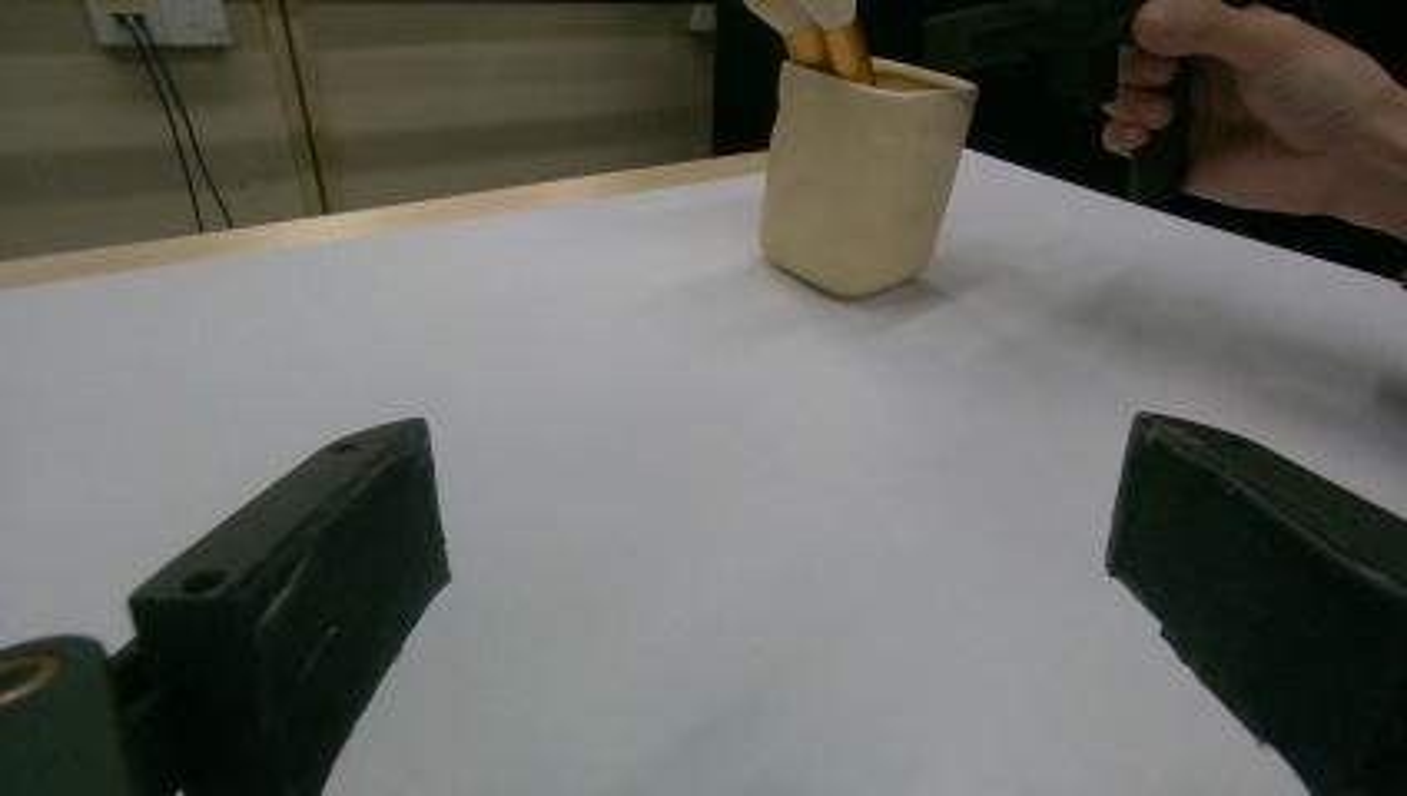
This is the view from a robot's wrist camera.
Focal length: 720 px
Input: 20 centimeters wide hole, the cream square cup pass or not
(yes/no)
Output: Yes
